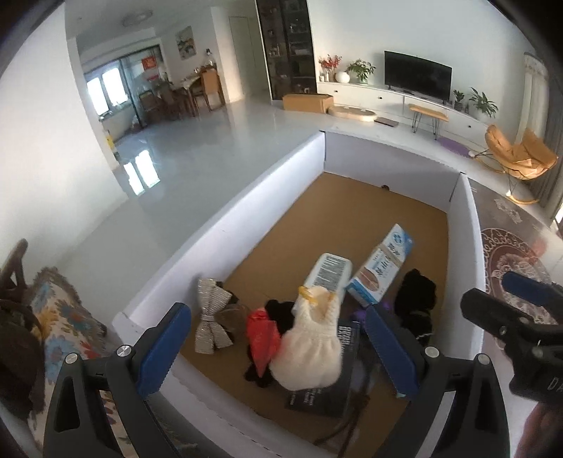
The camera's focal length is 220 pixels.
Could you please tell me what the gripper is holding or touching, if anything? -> The blue-tipped gripper fingers are open and do not appear to be holding anything.
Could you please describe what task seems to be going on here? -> The robot seems to be reaching into an open container of mixed items, perhaps to pick one out.
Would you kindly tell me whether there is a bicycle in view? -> No, there isn't.
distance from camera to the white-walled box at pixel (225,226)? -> Roughly 0.27 meters.
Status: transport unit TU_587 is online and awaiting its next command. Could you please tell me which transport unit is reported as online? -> TU_587
